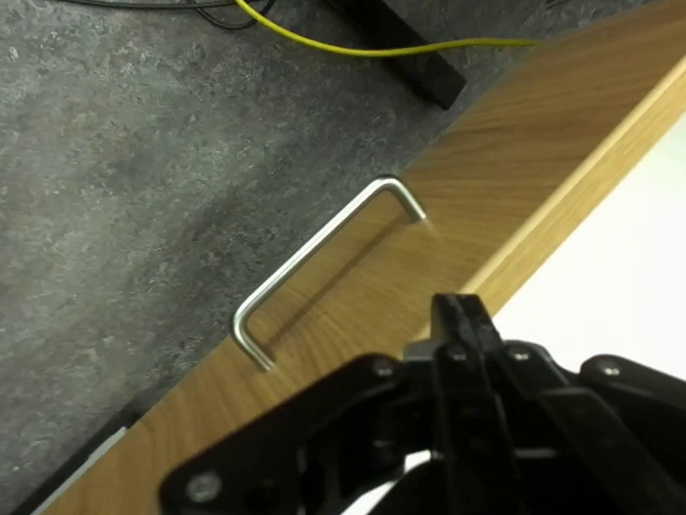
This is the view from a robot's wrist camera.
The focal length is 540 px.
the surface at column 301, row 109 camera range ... 100 centimeters
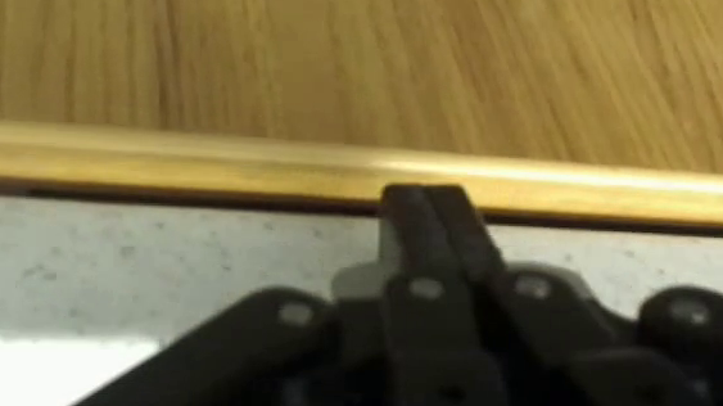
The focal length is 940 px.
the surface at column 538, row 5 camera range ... 24 centimeters
